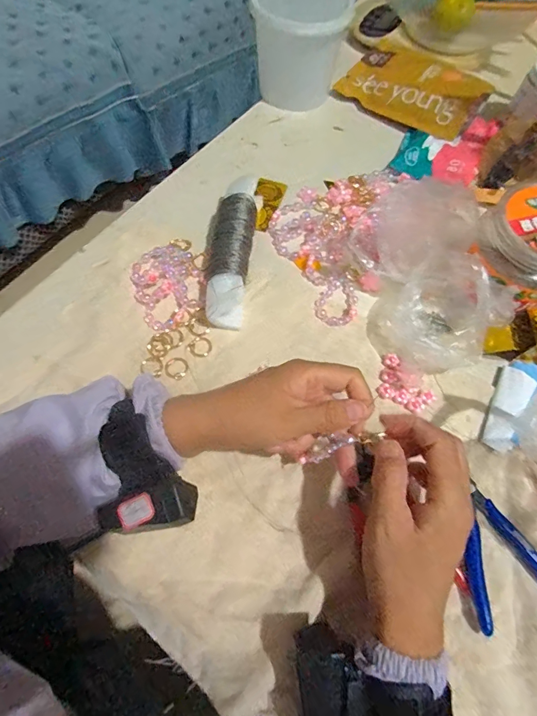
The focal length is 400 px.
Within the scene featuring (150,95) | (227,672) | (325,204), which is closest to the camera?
(227,672)

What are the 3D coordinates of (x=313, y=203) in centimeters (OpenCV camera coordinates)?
(5.5, -19.2, 49.5)

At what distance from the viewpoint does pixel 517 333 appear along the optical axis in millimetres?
404

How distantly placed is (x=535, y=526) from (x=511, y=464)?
0.173ft

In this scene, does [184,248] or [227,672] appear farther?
[184,248]

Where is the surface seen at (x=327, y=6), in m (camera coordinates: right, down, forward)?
(0.072, -0.427, 0.484)

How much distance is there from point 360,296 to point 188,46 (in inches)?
33.56

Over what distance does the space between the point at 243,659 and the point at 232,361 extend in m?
0.24

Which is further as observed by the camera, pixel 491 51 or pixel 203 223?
pixel 491 51

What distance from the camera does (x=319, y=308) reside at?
433 mm

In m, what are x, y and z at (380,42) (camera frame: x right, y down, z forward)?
(0.173, -0.487, 0.615)

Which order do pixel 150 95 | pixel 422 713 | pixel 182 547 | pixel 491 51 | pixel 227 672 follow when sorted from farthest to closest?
1. pixel 150 95
2. pixel 491 51
3. pixel 182 547
4. pixel 227 672
5. pixel 422 713

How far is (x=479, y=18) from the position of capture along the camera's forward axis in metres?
0.59

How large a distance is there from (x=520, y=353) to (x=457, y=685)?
0.957ft

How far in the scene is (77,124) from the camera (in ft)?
2.77

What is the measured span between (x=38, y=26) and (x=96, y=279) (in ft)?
2.36

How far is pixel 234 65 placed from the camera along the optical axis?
1025 mm

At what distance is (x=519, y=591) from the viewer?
1.060 feet

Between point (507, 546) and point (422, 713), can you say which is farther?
point (507, 546)

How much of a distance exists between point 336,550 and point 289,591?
0.05 m

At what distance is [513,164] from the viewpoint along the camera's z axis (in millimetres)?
503

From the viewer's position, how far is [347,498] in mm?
347

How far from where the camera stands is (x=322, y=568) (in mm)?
324
